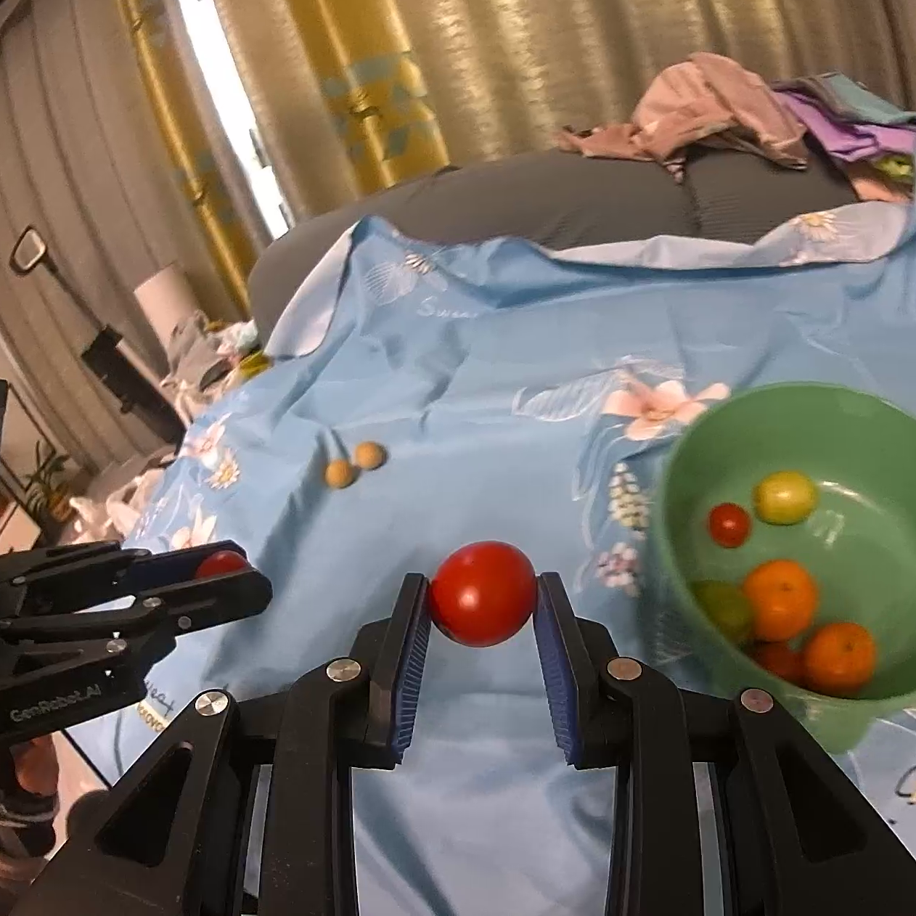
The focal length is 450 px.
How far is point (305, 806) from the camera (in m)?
0.045
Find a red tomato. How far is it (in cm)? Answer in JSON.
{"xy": [482, 596], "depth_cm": 10.4}
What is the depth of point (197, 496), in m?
0.450
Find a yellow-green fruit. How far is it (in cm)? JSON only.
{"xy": [784, 498], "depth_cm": 23.3}
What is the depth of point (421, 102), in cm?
79.1
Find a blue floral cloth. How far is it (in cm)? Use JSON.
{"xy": [518, 419], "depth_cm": 38.1}
